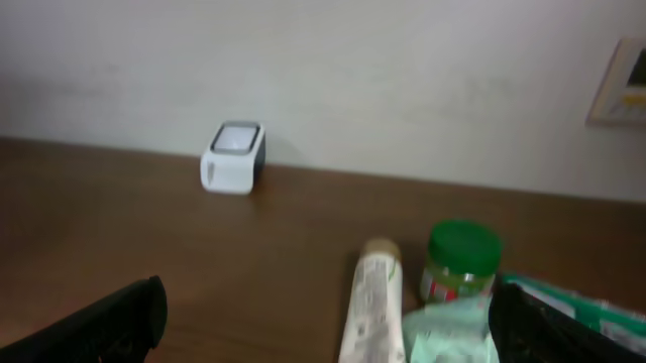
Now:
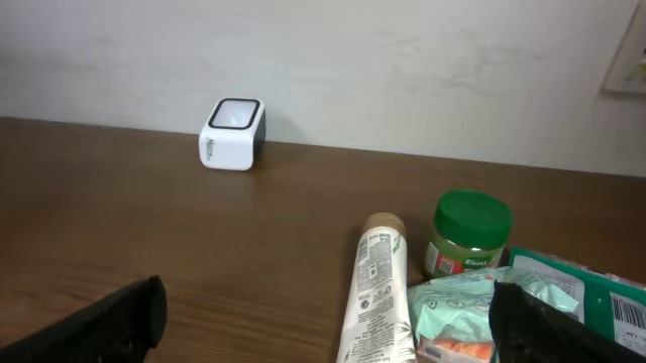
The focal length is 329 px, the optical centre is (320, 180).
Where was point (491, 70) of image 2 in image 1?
[483, 98]
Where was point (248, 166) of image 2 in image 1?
[249, 191]
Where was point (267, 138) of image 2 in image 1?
[267, 161]
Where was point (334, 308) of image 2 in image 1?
[331, 334]
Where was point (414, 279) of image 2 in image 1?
[409, 305]
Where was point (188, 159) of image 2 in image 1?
[189, 183]
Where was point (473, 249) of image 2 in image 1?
[466, 277]
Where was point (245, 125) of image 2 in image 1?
[246, 149]
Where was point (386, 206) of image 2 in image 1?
[383, 231]
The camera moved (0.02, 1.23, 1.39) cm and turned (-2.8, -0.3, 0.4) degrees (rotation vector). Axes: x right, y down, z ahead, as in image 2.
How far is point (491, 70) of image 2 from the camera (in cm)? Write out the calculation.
In image 1: (483, 98)
Lens distortion: small
Corrected for the turn = (483, 98) rotated by (2.8, 0.3, -0.4) degrees = (487, 79)
Shift in y = 79 − 70 = 9 px, too small to triangulate
Depth ≈ 53.1 cm
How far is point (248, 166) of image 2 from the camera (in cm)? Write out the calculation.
In image 1: (249, 191)
Lens distortion: small
Corrected for the turn = (249, 191) rotated by (2.8, 0.3, -0.4) degrees = (251, 175)
Shift in y = 175 − 166 = 9 px, too small to triangulate
Depth ≈ 53.4 cm
